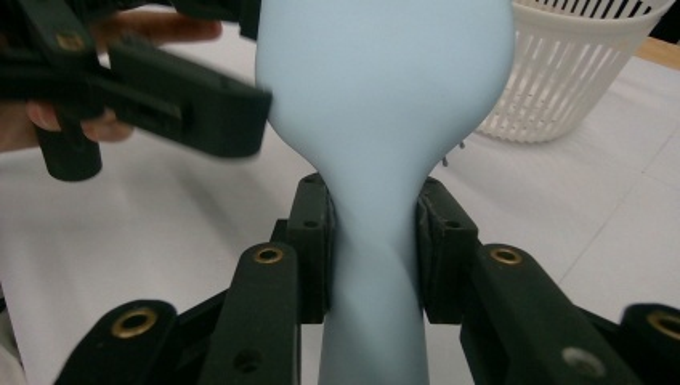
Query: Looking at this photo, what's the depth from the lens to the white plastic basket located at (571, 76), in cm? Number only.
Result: 21
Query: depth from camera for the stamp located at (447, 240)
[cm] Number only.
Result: Stamp not found
